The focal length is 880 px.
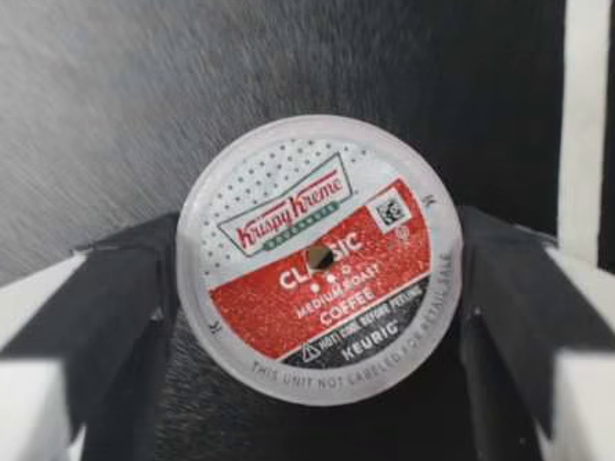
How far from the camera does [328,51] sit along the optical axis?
0.19m

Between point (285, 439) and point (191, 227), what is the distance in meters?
0.09

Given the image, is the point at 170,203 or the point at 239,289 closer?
the point at 239,289

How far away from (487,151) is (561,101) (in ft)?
0.06

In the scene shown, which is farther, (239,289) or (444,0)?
(444,0)

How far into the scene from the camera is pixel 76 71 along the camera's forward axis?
199mm

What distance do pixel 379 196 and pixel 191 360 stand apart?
9.1 centimetres

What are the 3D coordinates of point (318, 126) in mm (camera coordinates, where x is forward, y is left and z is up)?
(122, -2, 14)

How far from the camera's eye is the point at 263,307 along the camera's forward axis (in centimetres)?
12.5

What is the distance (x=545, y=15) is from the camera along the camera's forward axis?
0.19 meters

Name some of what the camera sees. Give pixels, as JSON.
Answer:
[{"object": "coffee capsule", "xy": [319, 258]}]

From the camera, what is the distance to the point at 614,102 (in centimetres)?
19.0

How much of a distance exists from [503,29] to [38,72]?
0.10 metres

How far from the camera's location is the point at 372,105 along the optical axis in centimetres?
19.4

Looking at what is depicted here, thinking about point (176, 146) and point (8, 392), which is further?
point (176, 146)

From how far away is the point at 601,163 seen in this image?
0.19 meters

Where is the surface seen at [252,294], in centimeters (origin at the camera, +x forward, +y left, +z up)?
(12.5, 0.8, -0.9)

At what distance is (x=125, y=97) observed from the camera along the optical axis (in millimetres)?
198
